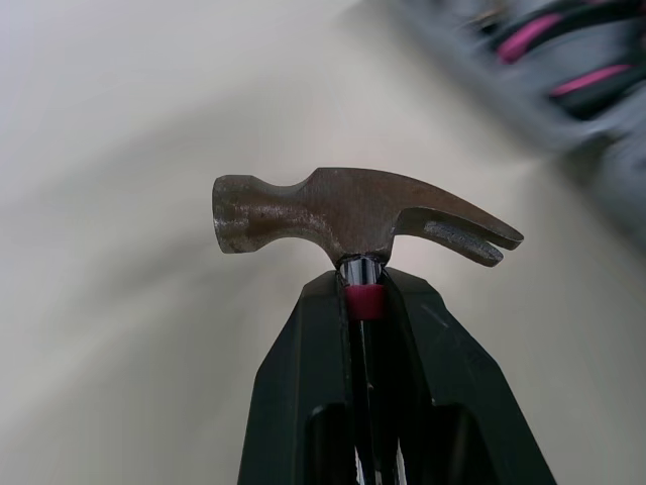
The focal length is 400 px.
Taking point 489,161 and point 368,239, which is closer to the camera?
point 368,239

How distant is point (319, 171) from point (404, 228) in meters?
0.025

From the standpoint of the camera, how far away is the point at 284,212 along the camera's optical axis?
95 mm

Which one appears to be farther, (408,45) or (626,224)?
(408,45)

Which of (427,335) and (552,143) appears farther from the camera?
(552,143)

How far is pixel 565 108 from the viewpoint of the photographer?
16.6cm

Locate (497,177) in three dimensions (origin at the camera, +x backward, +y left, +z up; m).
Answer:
(-0.163, -0.071, 0.028)

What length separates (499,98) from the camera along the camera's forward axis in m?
0.171

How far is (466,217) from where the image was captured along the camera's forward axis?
9.2cm

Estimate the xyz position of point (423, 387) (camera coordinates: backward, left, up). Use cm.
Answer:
(-6.1, -1.5, -2.2)

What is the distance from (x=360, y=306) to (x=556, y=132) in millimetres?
129

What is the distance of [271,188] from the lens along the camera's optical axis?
0.320ft

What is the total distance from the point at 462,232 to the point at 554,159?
95 millimetres

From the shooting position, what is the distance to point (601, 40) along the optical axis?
17.9cm

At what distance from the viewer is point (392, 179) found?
0.315ft

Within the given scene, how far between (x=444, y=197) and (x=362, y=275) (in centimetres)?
2.7

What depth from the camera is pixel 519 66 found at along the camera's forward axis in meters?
0.175

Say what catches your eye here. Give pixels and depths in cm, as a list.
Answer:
- hammer (354, 213): 9.4 cm
